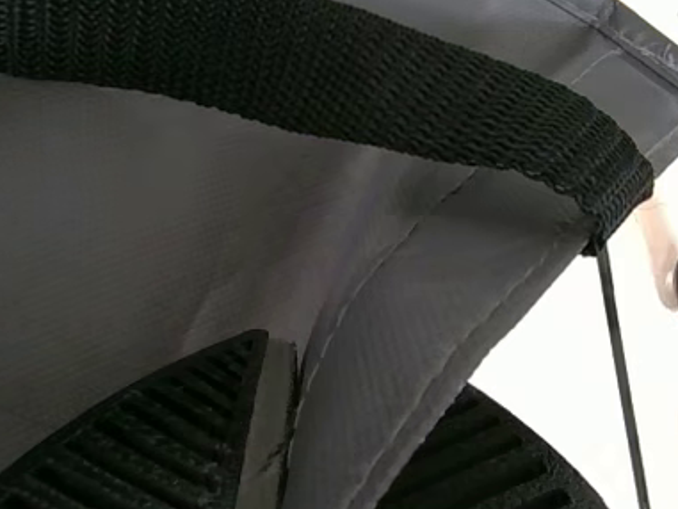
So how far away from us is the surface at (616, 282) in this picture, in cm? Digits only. 57.6
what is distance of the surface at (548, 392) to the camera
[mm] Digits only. 502
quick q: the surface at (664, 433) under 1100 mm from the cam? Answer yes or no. Yes.
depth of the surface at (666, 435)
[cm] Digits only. 58.6
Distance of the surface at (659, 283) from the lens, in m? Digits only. 0.614
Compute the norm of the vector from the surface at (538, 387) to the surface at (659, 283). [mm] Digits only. 198
